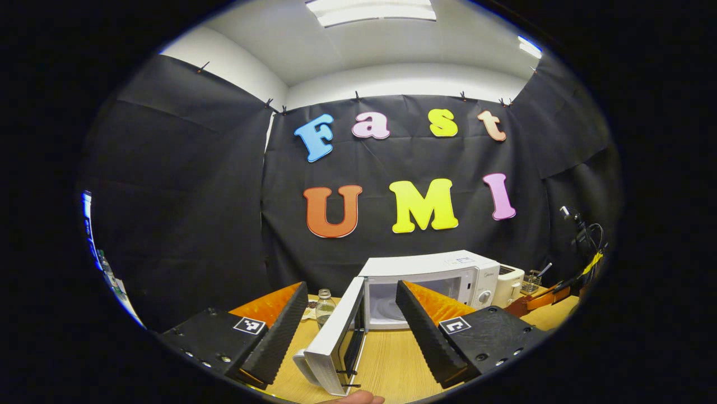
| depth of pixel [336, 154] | 100 cm |
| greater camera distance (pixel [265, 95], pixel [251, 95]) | Pixel [265, 95] |
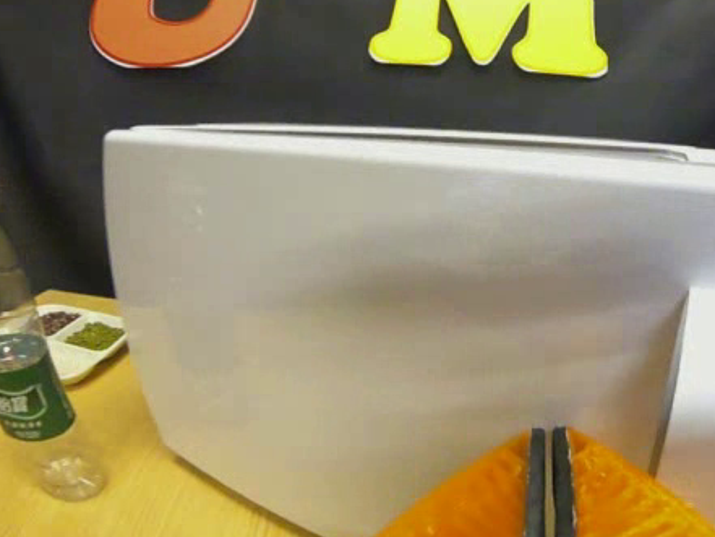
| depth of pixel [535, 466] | 12 cm |
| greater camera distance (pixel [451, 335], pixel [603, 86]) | Pixel [603, 86] |
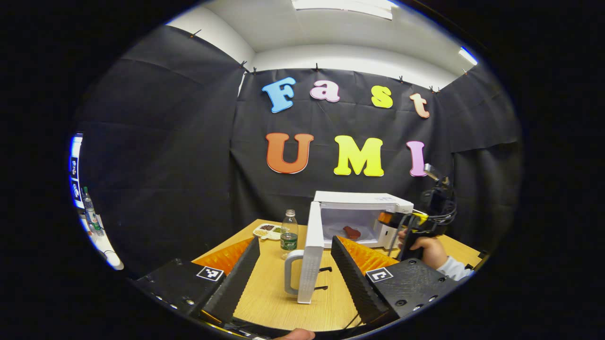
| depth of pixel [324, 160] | 99 cm |
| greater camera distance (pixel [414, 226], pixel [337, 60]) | Pixel [337, 60] |
